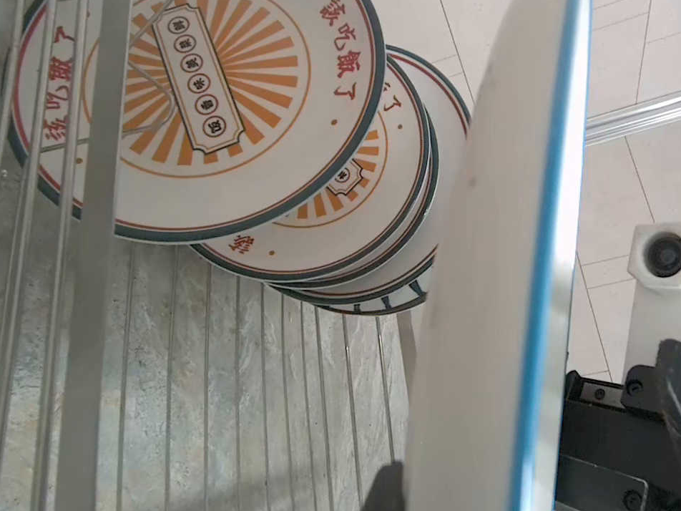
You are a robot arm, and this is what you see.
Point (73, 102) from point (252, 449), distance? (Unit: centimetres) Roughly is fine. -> ~25 cm.
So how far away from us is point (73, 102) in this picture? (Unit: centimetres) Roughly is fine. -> ~25 cm.
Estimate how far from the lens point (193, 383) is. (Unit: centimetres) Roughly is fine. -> ~35 cm.
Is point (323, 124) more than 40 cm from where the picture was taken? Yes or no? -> No.
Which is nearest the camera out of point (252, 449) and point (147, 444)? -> Point (147, 444).
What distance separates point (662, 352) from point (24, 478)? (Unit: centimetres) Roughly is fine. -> ~26 cm.
